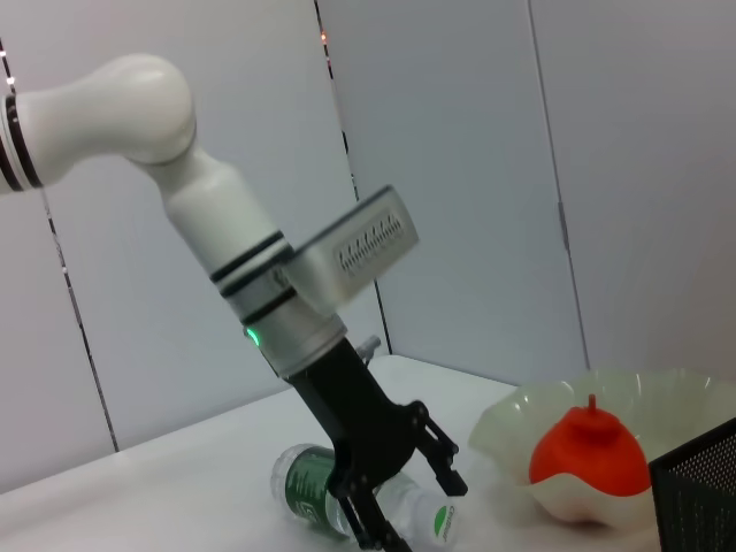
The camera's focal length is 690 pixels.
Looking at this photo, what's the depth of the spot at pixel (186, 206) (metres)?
Roughly 0.447 m.
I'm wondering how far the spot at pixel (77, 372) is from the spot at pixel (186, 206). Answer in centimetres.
Roughly 51.9 cm.
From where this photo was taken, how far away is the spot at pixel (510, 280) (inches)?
Roughly 30.4 in.
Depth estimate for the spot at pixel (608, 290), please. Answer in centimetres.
Roughly 65.5 cm.
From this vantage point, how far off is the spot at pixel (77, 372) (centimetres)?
Roughly 87.2 cm.
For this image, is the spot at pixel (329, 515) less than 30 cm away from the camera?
No.
